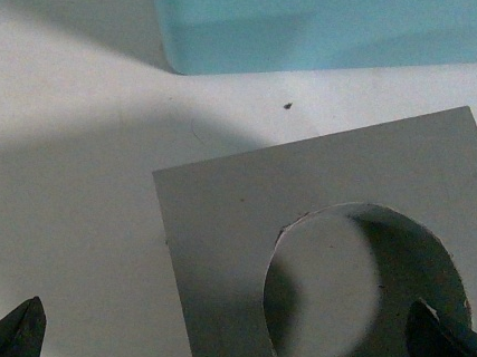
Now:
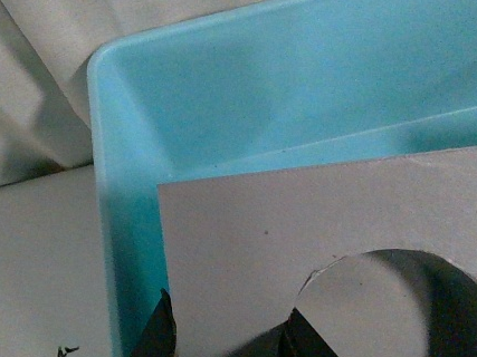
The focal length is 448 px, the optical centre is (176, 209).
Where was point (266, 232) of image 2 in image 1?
moved
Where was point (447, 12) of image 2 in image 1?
out of view
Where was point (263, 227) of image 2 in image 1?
moved
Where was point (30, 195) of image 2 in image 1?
out of view
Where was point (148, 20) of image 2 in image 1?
out of view
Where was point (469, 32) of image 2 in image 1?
out of view
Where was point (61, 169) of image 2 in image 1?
out of view
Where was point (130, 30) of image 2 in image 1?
out of view
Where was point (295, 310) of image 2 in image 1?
on the gripper
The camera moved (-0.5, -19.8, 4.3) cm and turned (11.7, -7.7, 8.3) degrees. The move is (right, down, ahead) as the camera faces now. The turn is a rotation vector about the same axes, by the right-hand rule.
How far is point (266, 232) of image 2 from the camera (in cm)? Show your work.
In image 1: it moved, so can't triangulate
Estimated depth ≈ 8.9 cm
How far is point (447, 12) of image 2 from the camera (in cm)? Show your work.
In image 1: out of view, so can't triangulate
Estimated depth ≈ 18.5 cm
